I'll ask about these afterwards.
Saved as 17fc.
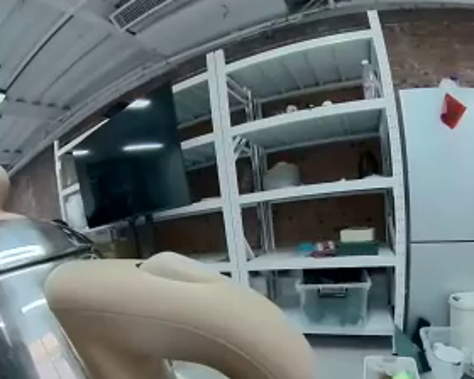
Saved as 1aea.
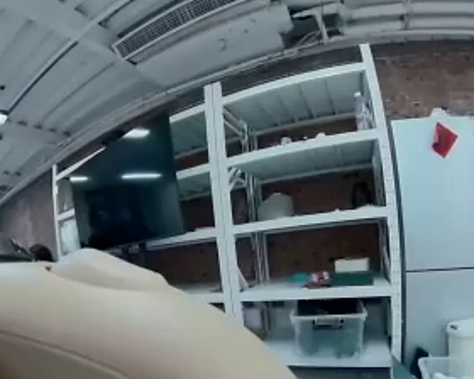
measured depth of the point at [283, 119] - 2.11 metres
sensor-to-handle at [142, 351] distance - 0.06 metres
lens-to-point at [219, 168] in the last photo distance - 1.69 metres
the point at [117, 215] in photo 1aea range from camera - 1.73 metres
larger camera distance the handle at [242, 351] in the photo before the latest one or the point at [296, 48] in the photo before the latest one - the point at [296, 48] in the photo before the latest one
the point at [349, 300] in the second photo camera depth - 1.45 metres
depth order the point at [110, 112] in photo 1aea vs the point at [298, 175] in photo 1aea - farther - the point at [110, 112] in photo 1aea
